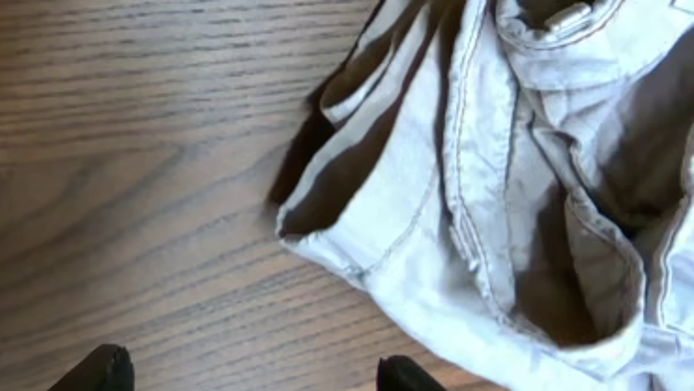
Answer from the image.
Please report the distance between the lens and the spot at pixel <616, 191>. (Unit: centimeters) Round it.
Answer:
Roughly 23 cm.
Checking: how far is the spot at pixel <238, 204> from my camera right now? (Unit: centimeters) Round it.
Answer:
24 cm from the camera.
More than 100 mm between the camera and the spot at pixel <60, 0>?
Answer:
Yes
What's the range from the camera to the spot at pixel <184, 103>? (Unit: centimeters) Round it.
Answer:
Its depth is about 22 cm.
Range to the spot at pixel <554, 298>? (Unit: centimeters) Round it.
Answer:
Depth: 25 cm.
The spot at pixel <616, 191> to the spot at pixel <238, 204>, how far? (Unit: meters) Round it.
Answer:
Straight line: 0.14 m.
